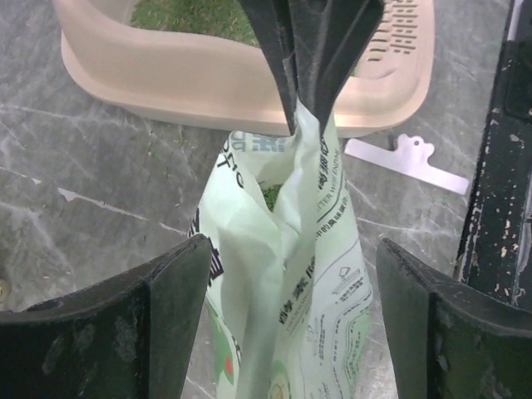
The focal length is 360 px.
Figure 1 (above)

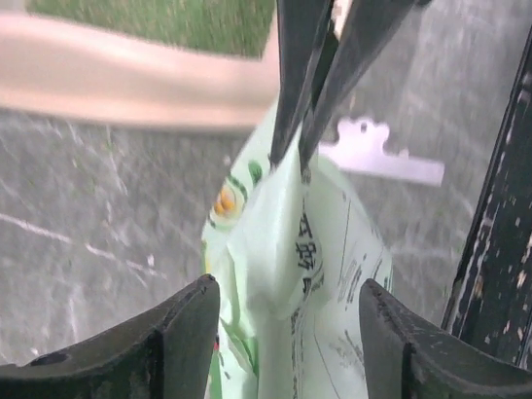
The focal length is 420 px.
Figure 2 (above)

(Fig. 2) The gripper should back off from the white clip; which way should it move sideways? left
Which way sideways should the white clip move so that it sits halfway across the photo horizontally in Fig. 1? left
